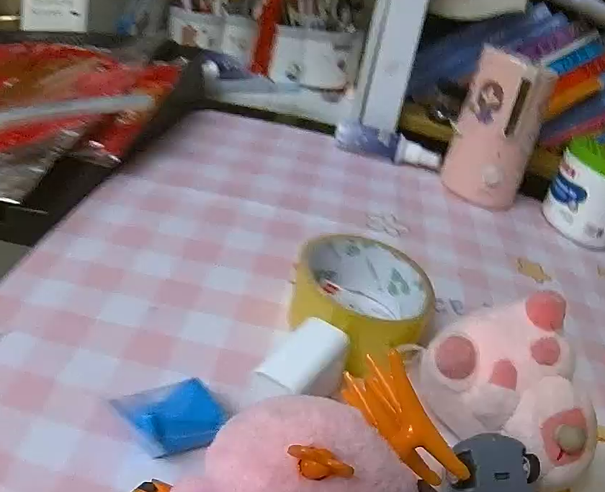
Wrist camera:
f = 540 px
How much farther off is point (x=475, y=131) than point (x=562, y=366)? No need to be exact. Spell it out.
Twenty-nine centimetres.

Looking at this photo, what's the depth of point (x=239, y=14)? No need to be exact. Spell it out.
Seventy-eight centimetres.

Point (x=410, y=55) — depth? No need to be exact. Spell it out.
Fifty-eight centimetres.

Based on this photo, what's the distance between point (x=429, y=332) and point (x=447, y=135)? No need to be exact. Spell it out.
Thirty-five centimetres.

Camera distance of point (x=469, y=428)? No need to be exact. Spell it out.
Twenty-five centimetres.

